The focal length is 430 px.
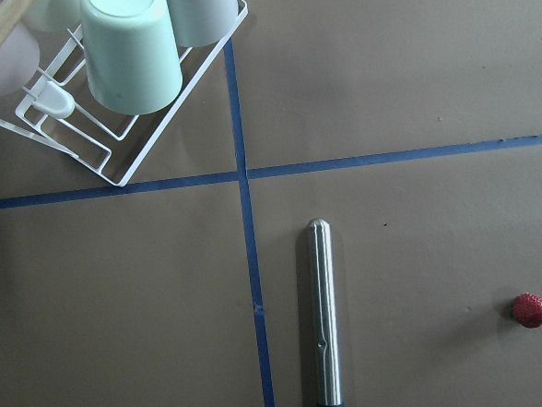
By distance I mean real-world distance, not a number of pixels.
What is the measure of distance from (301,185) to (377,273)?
11.4 cm

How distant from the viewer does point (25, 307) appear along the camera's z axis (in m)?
0.419

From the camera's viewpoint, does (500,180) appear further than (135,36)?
Yes

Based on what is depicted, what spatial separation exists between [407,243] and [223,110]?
227 millimetres

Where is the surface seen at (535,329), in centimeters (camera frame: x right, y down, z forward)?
(25.8, 12.3, 42.1)

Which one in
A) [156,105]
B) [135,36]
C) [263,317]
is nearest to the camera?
[135,36]

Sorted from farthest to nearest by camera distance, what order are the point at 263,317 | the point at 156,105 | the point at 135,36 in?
the point at 263,317 → the point at 156,105 → the point at 135,36

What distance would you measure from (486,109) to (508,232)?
12.5 centimetres

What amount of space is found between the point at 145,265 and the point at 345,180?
0.216m

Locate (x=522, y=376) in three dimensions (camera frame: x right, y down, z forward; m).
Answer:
(0.244, 0.168, 0.417)

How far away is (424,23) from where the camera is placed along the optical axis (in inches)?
17.43

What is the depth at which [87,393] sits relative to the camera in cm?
41.4

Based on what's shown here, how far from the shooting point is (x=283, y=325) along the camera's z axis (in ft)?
1.377

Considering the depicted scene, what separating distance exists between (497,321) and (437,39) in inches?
11.38

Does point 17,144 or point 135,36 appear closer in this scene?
point 135,36

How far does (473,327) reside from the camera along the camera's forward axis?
0.421 m

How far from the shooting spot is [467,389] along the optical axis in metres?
0.417

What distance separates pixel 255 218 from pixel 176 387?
0.181 m

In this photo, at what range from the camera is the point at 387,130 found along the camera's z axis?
43.5 cm

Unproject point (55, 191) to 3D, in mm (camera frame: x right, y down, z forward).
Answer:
(-216, -12, 428)

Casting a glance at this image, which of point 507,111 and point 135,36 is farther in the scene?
point 507,111

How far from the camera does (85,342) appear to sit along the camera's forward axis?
0.417m

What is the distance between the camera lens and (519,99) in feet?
1.434
